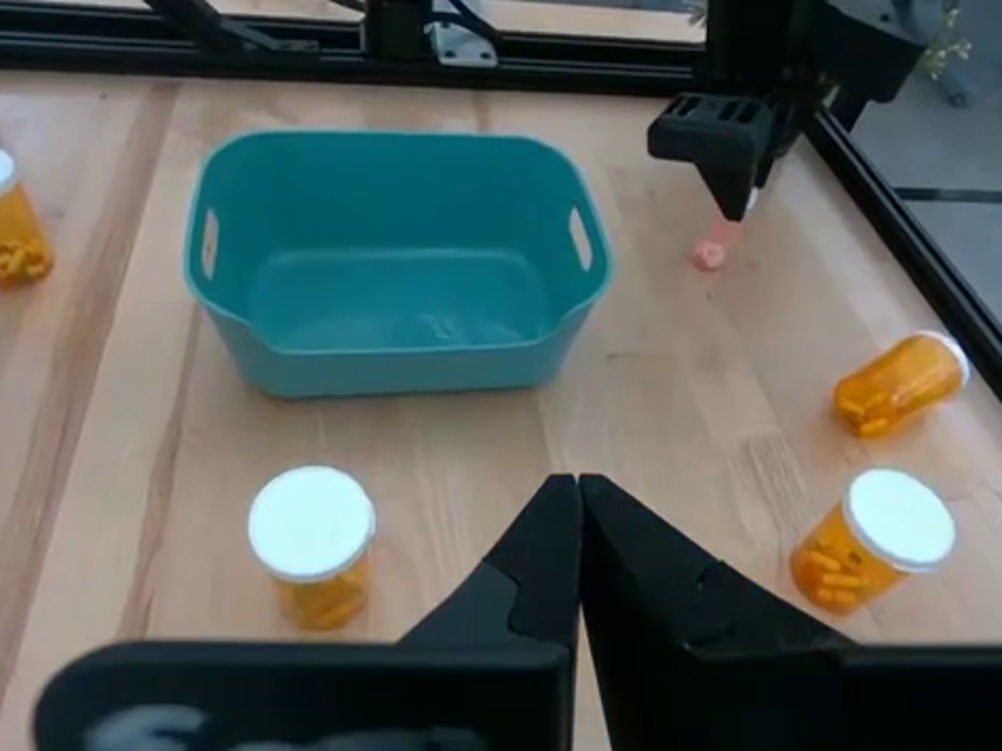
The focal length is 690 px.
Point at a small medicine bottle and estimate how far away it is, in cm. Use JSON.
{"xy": [315, 520], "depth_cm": 25.2}
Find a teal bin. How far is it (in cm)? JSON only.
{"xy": [399, 252], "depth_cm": 44.1}
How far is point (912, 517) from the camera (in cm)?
28.5
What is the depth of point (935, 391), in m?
0.383
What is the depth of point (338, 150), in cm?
39.0
